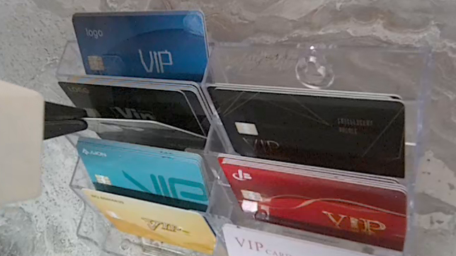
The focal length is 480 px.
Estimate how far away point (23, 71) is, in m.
0.454
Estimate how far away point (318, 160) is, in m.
0.242
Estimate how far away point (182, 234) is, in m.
0.291
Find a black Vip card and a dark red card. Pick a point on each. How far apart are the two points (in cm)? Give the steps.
Black Vip card: pixel (347, 133), depth ≈ 21.6 cm
Dark red card: pixel (328, 206), depth ≈ 22.8 cm
Difference across the image ≈ 3.3 cm
Depth difference = 22.8 - 21.6 = 1.2 cm
Straight-line distance = √(difference across the image² + depth difference²) = √(3.3² + 1.2²) = 3.5 cm
